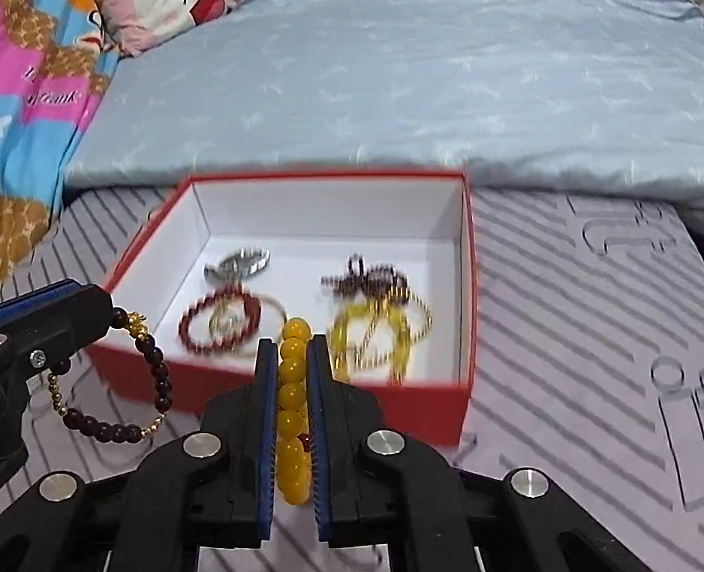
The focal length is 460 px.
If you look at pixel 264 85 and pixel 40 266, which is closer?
pixel 40 266

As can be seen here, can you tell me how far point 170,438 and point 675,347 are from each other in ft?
1.123

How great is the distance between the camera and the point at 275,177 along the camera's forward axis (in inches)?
14.06

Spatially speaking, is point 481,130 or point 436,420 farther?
point 481,130

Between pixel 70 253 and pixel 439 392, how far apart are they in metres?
0.394

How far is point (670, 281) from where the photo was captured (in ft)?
1.015

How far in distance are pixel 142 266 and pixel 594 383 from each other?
0.320 meters

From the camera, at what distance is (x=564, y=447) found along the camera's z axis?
23.7 cm

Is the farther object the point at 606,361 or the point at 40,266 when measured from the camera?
the point at 40,266

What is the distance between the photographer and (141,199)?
470 mm

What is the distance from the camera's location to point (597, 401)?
25.3cm

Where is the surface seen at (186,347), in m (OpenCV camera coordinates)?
(-0.117, 0.045, 0.316)

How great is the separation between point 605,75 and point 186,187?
55.6 cm

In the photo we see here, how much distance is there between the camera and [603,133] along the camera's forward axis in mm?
414

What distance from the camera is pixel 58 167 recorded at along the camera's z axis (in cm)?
47.8

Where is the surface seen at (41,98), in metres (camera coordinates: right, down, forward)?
(-0.464, -0.277, 0.545)

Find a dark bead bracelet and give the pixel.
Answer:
(109, 414)

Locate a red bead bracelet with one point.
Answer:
(220, 324)

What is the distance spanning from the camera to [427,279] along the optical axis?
346 millimetres

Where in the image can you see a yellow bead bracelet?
(293, 410)
